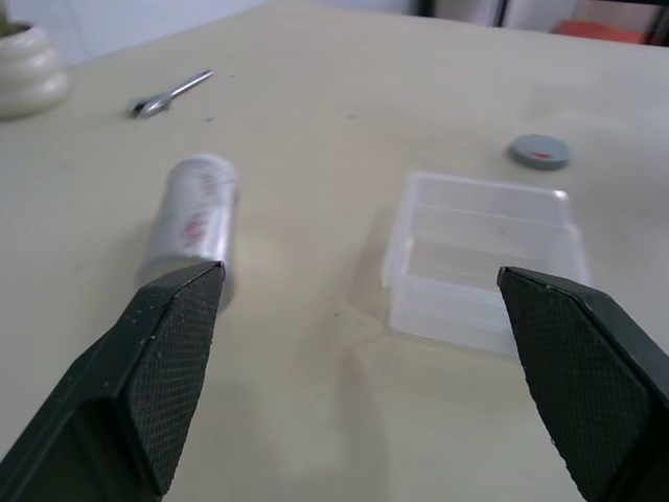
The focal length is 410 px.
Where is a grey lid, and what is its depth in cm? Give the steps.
Position in the image: (539, 152)
Endpoints: (510, 152), (569, 152)
Apparent span = 569 - 510 = 59 px
Physical span: about 5.1 cm
Distance = focal length * physical span / apparent span = 410 * 5.1 / 59 = 35.4 cm
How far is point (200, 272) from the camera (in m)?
0.090
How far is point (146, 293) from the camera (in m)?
0.075
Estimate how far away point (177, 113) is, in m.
0.455
